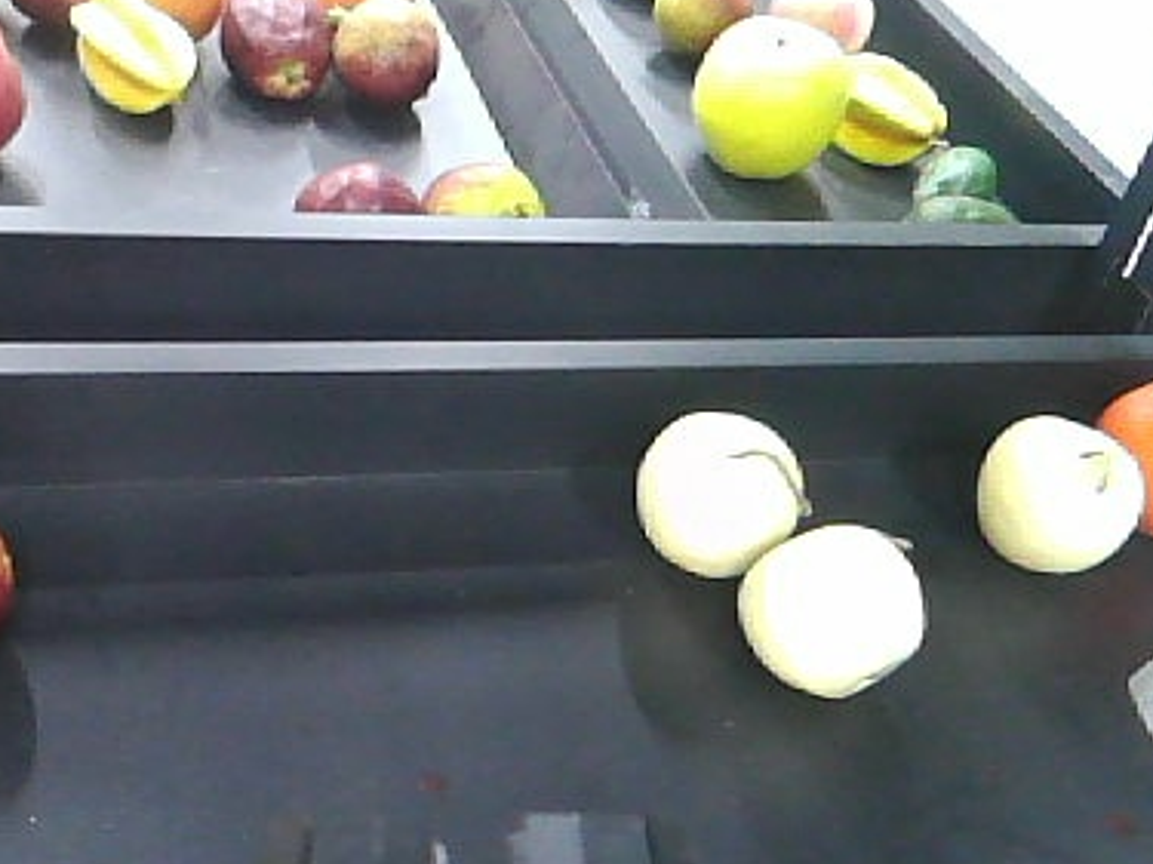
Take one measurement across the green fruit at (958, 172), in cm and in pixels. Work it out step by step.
True size ≈ 5.2 cm
Opposite edges: (917, 172), (994, 172)
Size in pixels = 994 - 917 = 77 px
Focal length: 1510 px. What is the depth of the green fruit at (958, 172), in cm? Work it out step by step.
Depth = focal length × true size / size in pixels = 1510 × 5.2 / 77 = 102.0 cm
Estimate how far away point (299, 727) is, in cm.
67.3
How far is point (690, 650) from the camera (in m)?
0.751
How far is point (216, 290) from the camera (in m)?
0.835
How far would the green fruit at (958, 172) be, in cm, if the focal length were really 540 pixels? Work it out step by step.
Depth = focal length × true size / size in pixels = 540 × 5.2 / 77 = 36.5 cm
